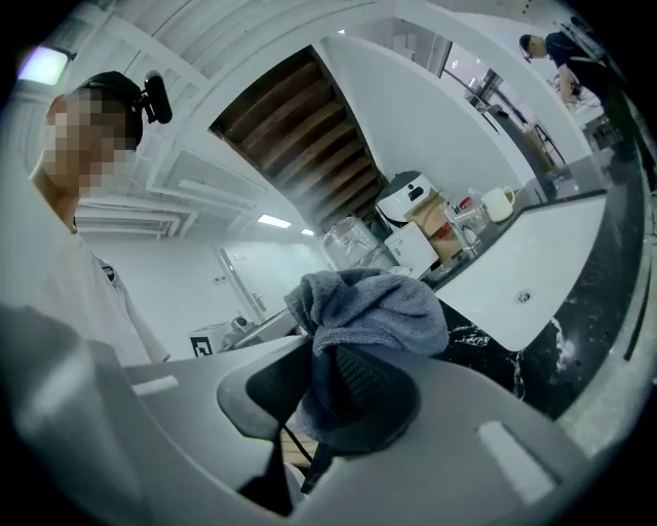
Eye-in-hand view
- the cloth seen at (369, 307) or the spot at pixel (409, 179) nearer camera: The cloth seen at (369, 307).
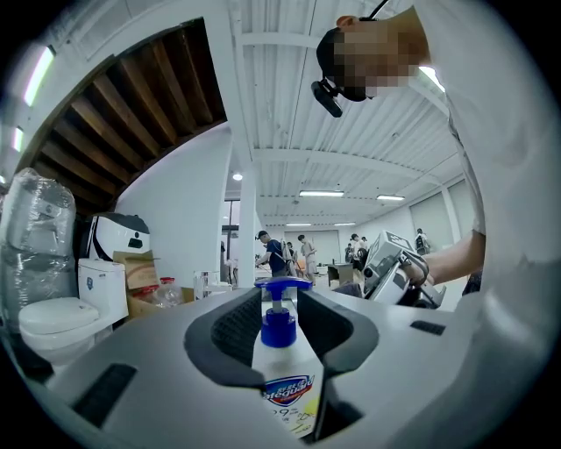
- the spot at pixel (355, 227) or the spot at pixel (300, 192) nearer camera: The spot at pixel (300, 192).
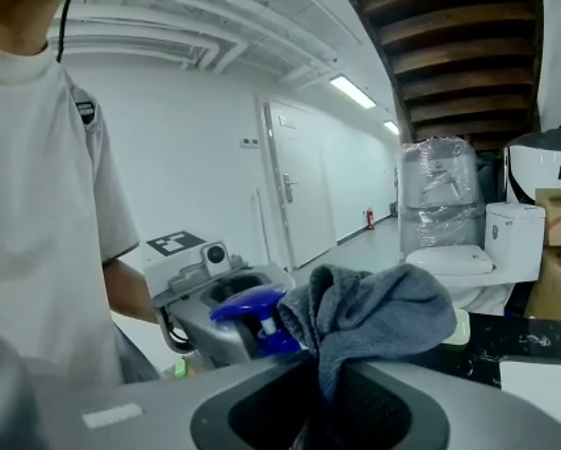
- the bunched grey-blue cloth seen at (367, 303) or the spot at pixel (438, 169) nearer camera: The bunched grey-blue cloth seen at (367, 303).
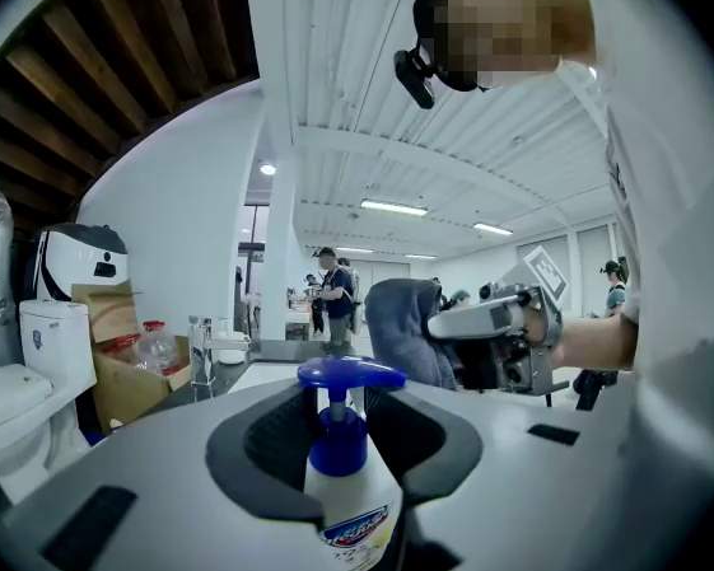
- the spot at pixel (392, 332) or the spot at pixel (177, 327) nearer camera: The spot at pixel (392, 332).
